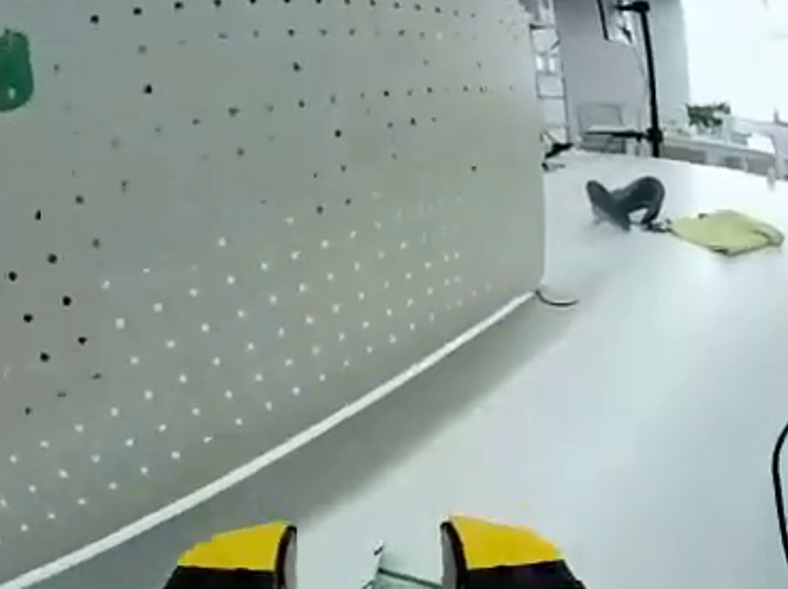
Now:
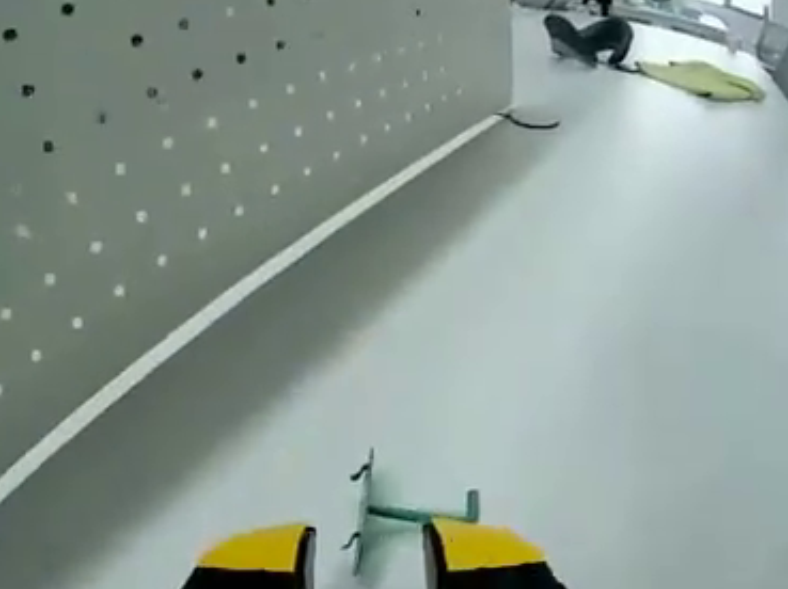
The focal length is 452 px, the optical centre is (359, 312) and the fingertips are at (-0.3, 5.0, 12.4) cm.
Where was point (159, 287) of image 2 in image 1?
[228, 415]
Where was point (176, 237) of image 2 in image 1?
[246, 384]
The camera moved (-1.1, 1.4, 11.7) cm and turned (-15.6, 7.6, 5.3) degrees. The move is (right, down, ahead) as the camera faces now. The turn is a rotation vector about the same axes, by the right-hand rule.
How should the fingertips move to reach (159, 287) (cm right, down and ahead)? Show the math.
Same point in image 1: (228, 415)
Lens distortion: too large to triangulate
Depth by eye ≈ 20.9 cm
Right of the camera ≈ -10.0 cm
Down from the camera ≈ -1.3 cm
Offset = (right, down, depth) - fingertips = (-10.0, -1.3, 20.9) - (-0.3, 5.0, 12.4) = (-9.7, -6.3, 8.5) cm
Between the fingers? no
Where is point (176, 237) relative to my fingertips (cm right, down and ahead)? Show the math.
Same point in image 1: (246, 384)
Lens distortion: too large to triangulate
Depth by eye ≈ 20.8 cm
Right of the camera ≈ -9.1 cm
Down from the camera ≈ -3.7 cm
Offset = (right, down, depth) - fingertips = (-9.1, -3.7, 20.8) - (-0.3, 5.0, 12.4) = (-8.8, -8.7, 8.4) cm
Between the fingers? no
